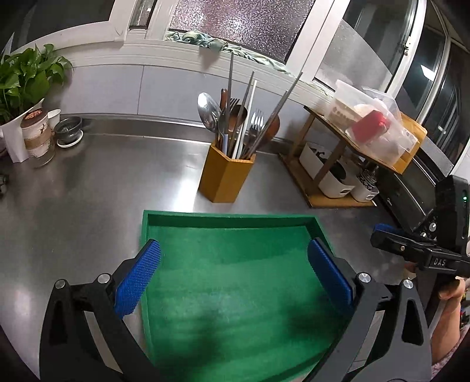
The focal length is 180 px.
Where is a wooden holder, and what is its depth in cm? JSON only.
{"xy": [224, 175], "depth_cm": 30.1}
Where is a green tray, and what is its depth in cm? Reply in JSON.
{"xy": [235, 304], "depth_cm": 20.9}
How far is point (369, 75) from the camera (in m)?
0.464
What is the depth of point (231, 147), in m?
0.312
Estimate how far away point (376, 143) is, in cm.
36.4
